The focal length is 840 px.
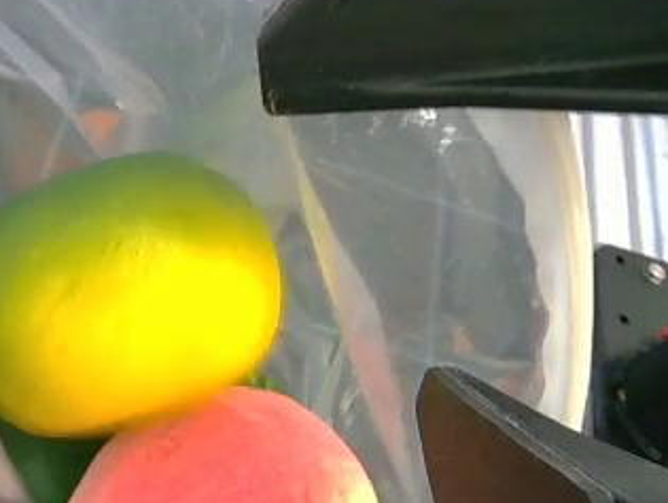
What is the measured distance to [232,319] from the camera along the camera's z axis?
171 mm

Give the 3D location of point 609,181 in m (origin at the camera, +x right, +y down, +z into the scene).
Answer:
(0.170, -0.043, 0.555)

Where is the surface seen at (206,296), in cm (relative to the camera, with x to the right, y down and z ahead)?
(-2.6, 0.9, 16.7)

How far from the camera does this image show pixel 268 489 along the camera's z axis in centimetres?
17.3

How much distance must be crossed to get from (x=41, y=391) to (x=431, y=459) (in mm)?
79

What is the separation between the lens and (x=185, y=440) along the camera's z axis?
6.93 inches

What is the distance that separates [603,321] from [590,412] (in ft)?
0.18

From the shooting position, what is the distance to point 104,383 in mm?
164

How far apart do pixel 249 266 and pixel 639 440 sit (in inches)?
13.11

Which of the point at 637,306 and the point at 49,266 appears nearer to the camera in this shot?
the point at 49,266

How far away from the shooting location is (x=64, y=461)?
0.612 ft

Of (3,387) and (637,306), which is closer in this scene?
(3,387)

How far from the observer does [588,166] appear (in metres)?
0.56

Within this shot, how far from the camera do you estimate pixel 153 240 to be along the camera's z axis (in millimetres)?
165

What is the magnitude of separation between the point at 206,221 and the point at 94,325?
0.105 ft

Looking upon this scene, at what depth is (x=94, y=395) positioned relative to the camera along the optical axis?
0.539 feet

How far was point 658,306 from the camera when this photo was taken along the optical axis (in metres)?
0.50

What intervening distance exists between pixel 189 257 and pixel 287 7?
0.213ft

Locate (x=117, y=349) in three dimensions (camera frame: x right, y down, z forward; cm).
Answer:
(-4.3, 1.9, 16.2)
